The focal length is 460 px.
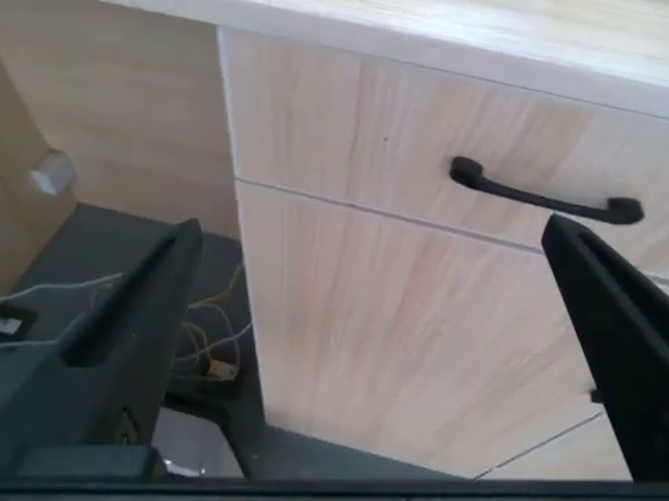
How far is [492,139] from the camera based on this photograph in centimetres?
29.6

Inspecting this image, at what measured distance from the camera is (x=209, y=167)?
1.05 meters

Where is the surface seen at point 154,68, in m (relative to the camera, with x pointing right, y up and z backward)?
(-0.337, 0.340, -0.857)

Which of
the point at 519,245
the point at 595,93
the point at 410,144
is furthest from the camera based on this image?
the point at 519,245

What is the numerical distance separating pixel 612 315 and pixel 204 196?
113.0cm

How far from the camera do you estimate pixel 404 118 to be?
29.6 centimetres

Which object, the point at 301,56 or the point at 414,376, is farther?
the point at 414,376

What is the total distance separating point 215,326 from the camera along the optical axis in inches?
45.44

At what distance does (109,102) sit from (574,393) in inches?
38.97

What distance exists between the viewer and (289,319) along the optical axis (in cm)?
59.1

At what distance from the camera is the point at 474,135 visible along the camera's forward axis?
0.969 ft

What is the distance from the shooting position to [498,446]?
78.5 cm

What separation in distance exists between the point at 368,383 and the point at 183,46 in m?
0.65

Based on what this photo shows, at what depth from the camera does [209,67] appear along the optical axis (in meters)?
0.83

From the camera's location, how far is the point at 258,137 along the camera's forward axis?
1.110 ft

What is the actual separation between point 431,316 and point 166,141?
0.76 metres

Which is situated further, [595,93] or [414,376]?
[414,376]

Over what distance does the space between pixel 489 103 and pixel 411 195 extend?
0.10 m

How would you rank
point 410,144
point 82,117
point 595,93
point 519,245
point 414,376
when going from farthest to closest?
1. point 82,117
2. point 414,376
3. point 519,245
4. point 410,144
5. point 595,93

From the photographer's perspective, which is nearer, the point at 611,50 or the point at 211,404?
the point at 611,50

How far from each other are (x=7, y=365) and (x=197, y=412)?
46.0cm

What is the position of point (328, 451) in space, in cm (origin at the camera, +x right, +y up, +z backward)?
(-1.3, -44.3, -100.5)

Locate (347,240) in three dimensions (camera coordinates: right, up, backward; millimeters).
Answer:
(13, 10, -433)
